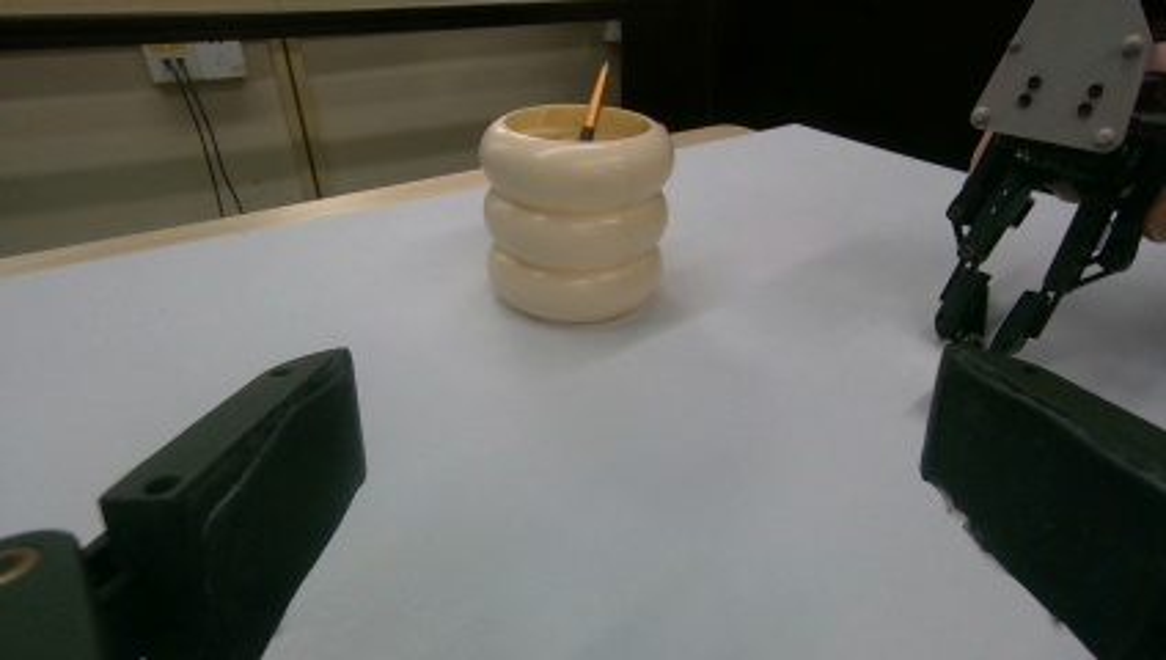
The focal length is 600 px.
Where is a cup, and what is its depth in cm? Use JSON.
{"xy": [576, 204], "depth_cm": 28.8}
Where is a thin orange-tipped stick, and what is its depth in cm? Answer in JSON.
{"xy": [600, 81], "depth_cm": 33.8}
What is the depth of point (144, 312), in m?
0.331
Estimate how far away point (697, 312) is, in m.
0.345
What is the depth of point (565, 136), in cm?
35.1
